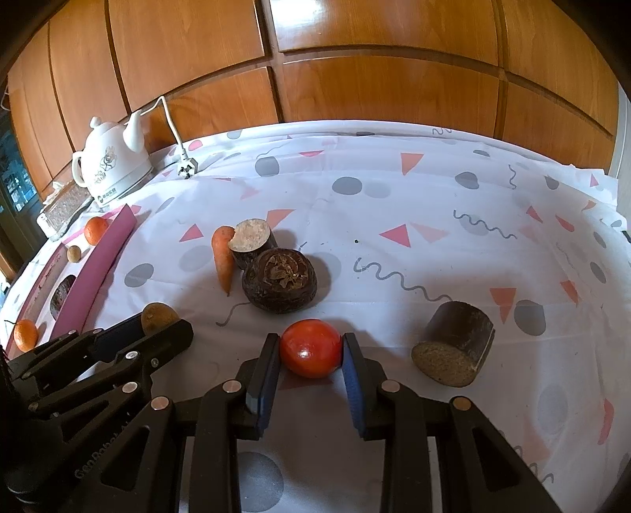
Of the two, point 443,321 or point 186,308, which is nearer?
point 443,321

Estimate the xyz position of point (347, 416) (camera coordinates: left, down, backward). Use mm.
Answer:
(-17, 64, -96)

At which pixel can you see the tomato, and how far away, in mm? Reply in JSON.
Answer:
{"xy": [310, 348], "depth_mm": 105}

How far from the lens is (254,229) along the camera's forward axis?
16.5 cm

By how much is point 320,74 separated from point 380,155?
20.7 cm

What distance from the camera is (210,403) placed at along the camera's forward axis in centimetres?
6.8

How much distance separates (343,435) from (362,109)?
0.41m

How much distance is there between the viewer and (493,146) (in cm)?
27.2

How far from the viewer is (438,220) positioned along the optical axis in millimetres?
184

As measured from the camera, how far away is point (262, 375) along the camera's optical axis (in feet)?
0.28

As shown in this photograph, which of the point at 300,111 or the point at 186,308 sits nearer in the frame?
the point at 186,308

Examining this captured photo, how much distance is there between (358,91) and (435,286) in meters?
0.34

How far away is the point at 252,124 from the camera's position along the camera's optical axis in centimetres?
37.2

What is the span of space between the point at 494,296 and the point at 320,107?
370 mm

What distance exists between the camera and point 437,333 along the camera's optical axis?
0.09 m

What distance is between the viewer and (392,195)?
21.4 cm

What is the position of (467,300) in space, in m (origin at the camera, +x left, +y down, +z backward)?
(-0.099, 0.016, -0.129)

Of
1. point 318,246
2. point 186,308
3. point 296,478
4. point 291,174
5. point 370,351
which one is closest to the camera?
point 296,478
